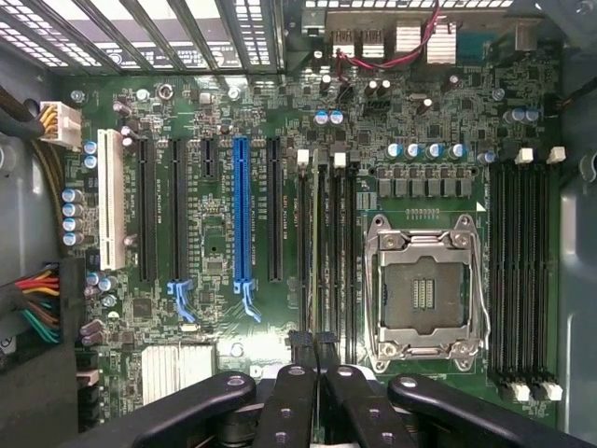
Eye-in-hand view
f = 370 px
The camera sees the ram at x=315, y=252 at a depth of 9.1 in.
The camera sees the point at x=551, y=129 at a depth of 9.3 in.
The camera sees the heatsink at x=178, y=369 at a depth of 9.1 in.
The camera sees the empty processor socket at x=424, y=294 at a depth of 9.2 in.
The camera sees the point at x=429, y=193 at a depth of 9.1 in.
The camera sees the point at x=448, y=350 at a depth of 9.2 in.
